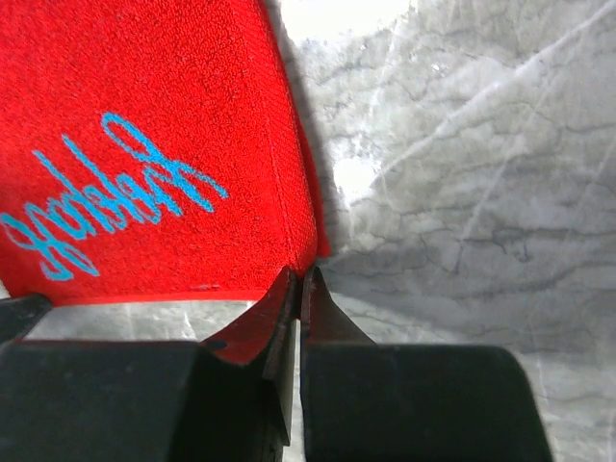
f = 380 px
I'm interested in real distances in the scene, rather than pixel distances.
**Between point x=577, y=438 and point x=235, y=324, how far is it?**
0.131m.

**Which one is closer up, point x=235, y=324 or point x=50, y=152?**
Point x=235, y=324.

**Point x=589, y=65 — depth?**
0.088m.

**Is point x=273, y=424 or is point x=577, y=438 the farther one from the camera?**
Point x=577, y=438.

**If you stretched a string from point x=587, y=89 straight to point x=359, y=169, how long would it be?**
0.063m.

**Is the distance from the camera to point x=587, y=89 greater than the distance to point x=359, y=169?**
No.

